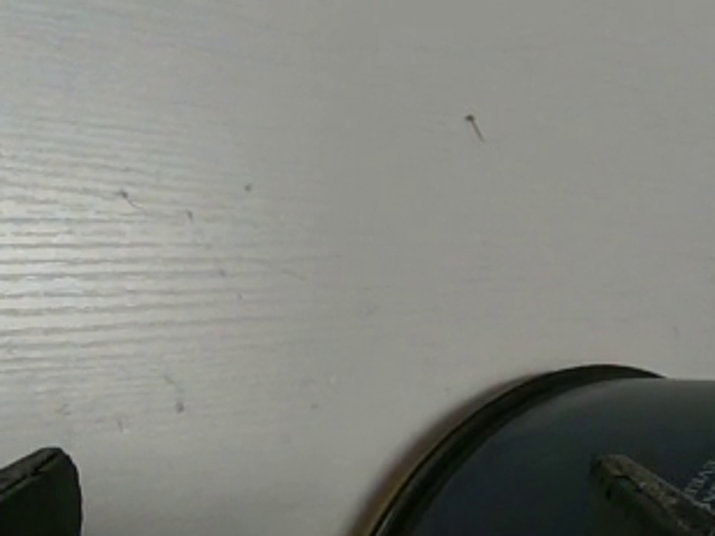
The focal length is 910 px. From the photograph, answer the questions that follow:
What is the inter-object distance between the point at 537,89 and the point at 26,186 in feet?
0.601

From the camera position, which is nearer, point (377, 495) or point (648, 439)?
point (648, 439)

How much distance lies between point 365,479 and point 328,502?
0.048 feet

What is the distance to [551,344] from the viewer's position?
328 mm

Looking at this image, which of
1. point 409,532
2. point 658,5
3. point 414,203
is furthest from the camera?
point 658,5

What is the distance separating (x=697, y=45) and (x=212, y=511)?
0.274 m

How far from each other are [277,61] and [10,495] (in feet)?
0.615

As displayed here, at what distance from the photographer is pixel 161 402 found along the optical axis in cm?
25.1

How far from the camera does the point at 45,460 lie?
0.135 m

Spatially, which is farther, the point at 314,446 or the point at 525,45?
the point at 525,45

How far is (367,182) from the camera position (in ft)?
0.962

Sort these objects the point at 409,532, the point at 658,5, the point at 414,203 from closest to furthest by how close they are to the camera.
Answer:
the point at 409,532, the point at 414,203, the point at 658,5

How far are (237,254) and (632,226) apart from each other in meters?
0.167

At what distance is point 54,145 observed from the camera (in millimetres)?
243

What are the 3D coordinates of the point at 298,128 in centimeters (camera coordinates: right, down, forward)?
(-1.8, -4.1, 28.2)

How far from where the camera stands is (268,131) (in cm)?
27.6

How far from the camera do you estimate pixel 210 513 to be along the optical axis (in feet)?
0.836

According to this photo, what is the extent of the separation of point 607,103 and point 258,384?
179 mm

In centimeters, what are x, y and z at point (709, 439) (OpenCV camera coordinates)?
(8.8, 4.3, 22.4)

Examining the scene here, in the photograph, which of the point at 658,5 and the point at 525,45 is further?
the point at 658,5

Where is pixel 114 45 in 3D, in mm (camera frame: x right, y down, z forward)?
(-66, -60, 254)

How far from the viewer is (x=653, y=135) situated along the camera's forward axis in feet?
1.201

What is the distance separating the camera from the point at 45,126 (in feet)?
0.795
